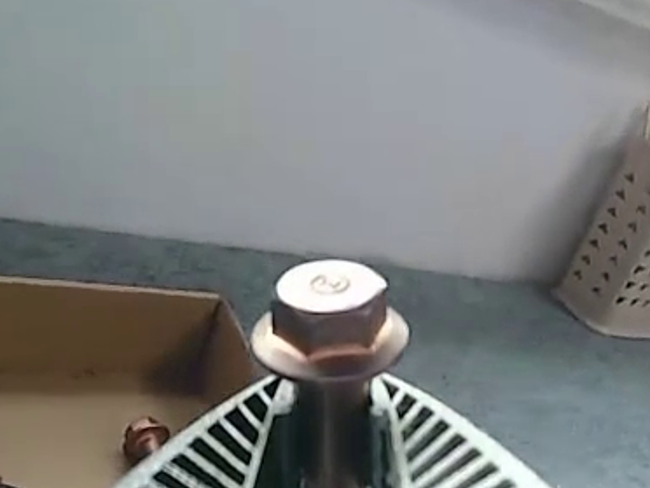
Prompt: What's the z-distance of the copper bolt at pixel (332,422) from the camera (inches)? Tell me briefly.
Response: The camera is separated from the copper bolt at pixel (332,422) by 4.6 inches.

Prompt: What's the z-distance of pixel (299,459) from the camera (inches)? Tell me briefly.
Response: The camera is separated from pixel (299,459) by 4.8 inches.

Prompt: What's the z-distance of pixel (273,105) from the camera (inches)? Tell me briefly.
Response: The camera is separated from pixel (273,105) by 20.1 inches.

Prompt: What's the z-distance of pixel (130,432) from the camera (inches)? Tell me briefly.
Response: The camera is separated from pixel (130,432) by 13.4 inches.

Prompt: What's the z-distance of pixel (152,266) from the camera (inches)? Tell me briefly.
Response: The camera is separated from pixel (152,266) by 19.7 inches.

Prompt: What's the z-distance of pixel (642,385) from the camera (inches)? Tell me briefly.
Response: The camera is separated from pixel (642,385) by 23.7 inches.

